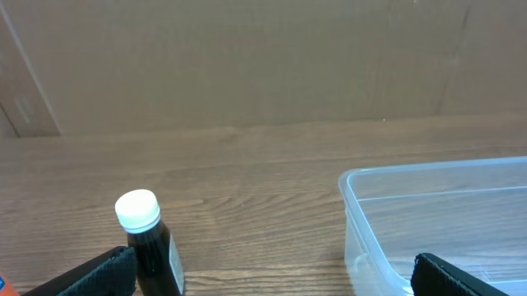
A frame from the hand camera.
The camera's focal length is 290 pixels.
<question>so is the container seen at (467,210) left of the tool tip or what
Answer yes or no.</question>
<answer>no</answer>
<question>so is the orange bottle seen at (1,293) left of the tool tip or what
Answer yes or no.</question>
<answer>yes</answer>
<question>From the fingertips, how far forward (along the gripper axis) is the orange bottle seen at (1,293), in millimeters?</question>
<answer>The axial distance from the jaws to the orange bottle seen at (1,293) is 89 millimeters.</answer>
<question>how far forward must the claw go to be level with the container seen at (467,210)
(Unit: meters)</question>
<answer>The fingertips would draw level with the container seen at (467,210) after a forward move of 0.178 meters.</answer>
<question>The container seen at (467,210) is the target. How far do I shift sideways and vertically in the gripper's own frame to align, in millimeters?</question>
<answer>To center the container seen at (467,210) on the tool axis, the gripper moves 204 millimeters to the right and 108 millimeters down.</answer>
